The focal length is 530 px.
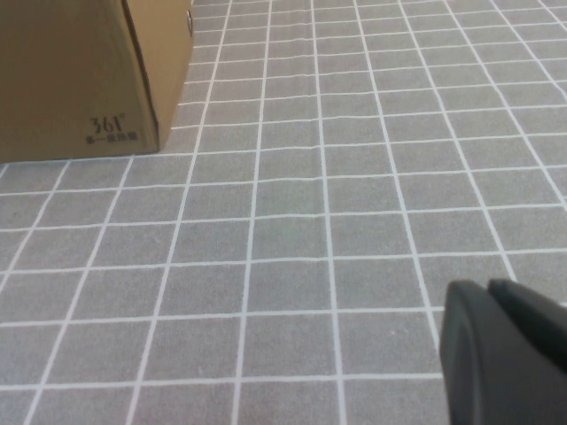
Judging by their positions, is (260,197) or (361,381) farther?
(260,197)

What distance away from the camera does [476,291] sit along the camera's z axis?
107 millimetres

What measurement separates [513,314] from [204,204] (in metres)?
0.276

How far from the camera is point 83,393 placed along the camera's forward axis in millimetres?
255

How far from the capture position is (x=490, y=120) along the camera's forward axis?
408 mm

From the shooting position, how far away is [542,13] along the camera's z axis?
553 millimetres

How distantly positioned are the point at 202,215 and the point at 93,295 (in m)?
0.084

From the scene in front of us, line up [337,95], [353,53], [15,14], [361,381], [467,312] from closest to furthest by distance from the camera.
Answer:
[467,312] → [361,381] → [15,14] → [337,95] → [353,53]

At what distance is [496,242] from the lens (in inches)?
12.28

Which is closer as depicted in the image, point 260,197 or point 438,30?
point 260,197

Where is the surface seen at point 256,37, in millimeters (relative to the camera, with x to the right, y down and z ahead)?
(-20, -189, 559)

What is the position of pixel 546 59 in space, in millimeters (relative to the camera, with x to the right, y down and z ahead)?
(239, -141, 476)

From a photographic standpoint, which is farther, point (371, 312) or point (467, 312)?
point (371, 312)

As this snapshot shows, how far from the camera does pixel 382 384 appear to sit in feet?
0.811

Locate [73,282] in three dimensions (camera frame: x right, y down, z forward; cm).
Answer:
(-11.7, 3.7, 31.1)

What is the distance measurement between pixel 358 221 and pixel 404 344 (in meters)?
0.093

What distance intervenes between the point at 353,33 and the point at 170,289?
365 mm

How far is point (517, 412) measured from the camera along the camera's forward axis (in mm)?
61

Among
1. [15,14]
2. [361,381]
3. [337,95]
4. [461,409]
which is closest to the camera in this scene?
[461,409]

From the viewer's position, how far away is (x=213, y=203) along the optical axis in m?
0.357

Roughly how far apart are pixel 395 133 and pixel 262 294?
18.2 centimetres

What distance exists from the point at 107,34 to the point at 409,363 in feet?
0.875

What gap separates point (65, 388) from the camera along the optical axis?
10.17 inches
